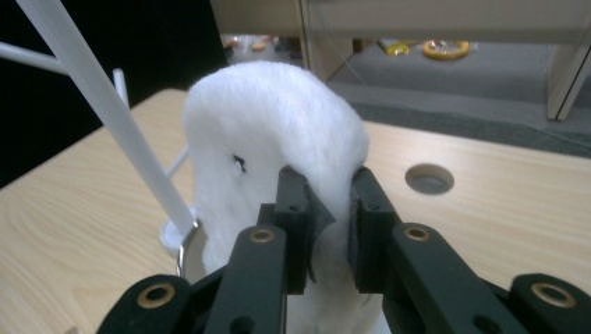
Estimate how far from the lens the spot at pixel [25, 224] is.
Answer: 0.38 meters
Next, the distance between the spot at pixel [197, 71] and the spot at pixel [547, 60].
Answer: 1.92 meters
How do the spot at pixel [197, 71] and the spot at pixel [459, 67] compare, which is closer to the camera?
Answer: The spot at pixel [197, 71]
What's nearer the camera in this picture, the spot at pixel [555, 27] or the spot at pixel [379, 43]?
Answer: The spot at pixel [555, 27]
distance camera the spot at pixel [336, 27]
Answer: 1.54 meters
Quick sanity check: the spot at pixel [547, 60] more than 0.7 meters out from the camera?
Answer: Yes
